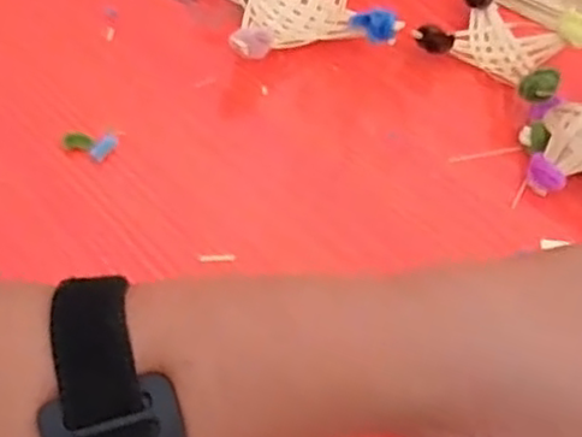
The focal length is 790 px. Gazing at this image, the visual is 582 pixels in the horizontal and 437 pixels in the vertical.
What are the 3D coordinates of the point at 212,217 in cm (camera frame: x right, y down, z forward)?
(-3.4, -0.1, 34.1)

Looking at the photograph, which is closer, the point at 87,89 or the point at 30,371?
the point at 30,371

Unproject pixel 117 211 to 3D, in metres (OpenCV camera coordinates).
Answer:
(-0.075, -0.003, 0.334)

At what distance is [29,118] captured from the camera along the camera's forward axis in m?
0.356

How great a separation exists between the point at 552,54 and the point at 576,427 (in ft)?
0.856

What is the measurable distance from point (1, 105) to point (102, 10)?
0.081m

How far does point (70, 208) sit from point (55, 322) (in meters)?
0.132

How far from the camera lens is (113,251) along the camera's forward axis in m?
0.322

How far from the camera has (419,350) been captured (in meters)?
0.209

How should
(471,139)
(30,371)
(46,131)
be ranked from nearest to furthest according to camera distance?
(30,371) → (46,131) → (471,139)

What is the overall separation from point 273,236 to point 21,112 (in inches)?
5.23

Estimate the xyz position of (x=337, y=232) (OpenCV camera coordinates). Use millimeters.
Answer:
(19, 6, 346)

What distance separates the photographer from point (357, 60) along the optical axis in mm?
413

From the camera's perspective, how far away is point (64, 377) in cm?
19.8

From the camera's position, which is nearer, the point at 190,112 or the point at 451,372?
the point at 451,372

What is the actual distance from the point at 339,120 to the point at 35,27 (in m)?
0.162

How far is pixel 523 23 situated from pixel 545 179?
0.112m

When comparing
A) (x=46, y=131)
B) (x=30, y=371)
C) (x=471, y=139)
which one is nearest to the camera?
(x=30, y=371)

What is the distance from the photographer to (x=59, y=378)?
197mm

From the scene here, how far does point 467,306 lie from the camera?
0.212 meters

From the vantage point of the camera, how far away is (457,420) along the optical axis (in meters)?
0.213

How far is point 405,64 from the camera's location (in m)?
0.419

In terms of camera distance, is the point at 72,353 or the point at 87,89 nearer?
the point at 72,353
